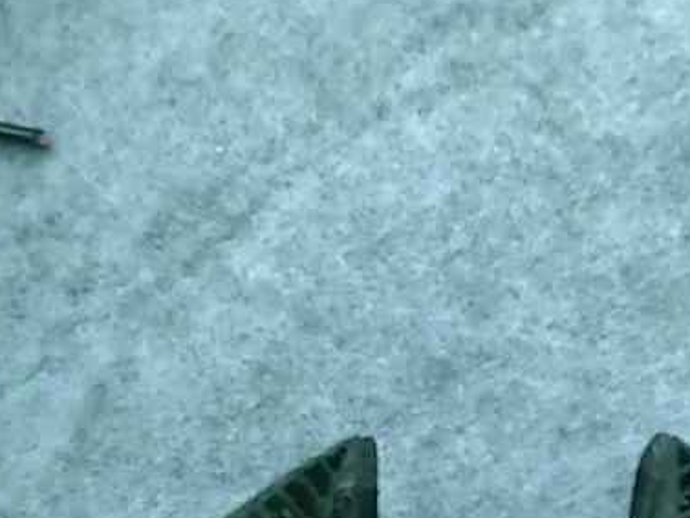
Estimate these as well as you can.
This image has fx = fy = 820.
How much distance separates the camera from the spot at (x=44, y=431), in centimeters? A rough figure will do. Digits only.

15

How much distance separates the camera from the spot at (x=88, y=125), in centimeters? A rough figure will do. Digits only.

16

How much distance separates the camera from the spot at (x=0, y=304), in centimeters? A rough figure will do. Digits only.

16

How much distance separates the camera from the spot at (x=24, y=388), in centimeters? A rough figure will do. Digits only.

15

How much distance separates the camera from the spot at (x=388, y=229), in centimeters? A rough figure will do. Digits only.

14

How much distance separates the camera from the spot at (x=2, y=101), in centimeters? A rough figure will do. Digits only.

16

